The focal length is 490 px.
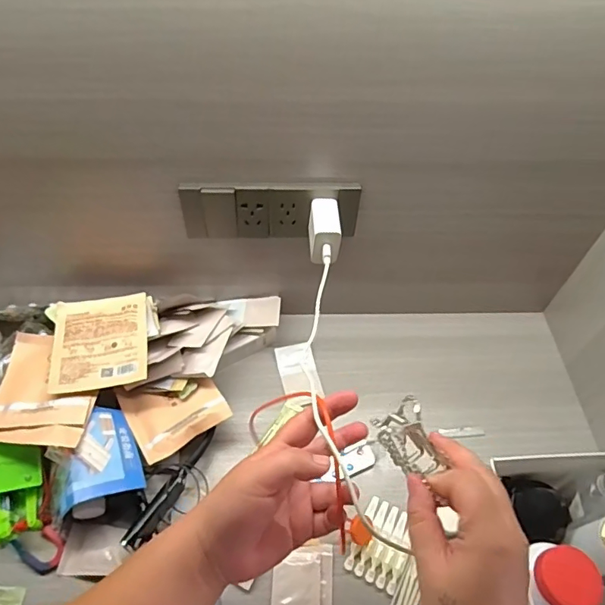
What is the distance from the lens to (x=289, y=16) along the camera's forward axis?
15.96 inches

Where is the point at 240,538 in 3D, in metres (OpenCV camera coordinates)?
(-0.042, 0.159, 0.331)

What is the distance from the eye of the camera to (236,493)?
327 millimetres

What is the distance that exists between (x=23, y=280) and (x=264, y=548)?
525 mm

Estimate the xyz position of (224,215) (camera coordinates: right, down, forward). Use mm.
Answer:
(-87, -97, 548)

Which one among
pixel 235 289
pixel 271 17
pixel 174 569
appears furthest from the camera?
pixel 235 289

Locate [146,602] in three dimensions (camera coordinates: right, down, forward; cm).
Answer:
(-9.9, 19.1, 31.3)

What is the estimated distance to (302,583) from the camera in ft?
1.669

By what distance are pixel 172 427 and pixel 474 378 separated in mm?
397

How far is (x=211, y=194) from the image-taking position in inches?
20.65

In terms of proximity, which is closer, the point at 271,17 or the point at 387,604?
the point at 271,17

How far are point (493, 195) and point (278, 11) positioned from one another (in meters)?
0.345

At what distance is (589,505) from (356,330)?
0.329 metres

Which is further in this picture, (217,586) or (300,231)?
(300,231)

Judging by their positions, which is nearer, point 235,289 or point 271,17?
point 271,17

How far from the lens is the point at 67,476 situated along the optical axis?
0.504 meters

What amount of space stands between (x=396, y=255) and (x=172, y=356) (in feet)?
1.031

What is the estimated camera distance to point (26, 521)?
20.30 inches

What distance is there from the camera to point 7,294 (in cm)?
66.0

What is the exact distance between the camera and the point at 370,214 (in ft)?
1.987

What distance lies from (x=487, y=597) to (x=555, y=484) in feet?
1.046

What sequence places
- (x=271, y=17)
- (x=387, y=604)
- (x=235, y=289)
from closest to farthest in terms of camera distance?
(x=271, y=17)
(x=387, y=604)
(x=235, y=289)

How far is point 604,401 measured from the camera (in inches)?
23.82
